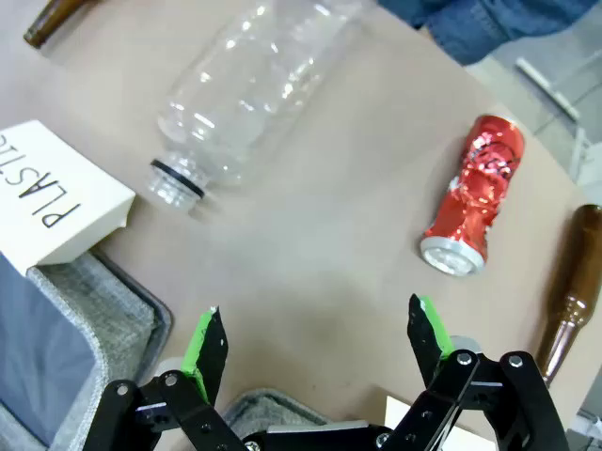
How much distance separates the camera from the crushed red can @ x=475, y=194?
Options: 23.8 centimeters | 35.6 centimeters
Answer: 23.8 centimeters
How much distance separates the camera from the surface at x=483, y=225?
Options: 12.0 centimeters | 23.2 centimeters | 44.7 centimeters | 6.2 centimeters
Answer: 23.2 centimeters
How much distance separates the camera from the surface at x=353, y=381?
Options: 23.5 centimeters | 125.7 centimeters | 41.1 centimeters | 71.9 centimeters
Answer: 23.5 centimeters
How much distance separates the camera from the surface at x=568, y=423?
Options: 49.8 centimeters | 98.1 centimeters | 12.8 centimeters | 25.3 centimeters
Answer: 25.3 centimeters
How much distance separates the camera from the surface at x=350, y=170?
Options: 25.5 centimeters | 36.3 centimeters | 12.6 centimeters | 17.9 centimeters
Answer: 25.5 centimeters
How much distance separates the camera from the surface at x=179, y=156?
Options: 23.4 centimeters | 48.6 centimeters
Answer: 23.4 centimeters
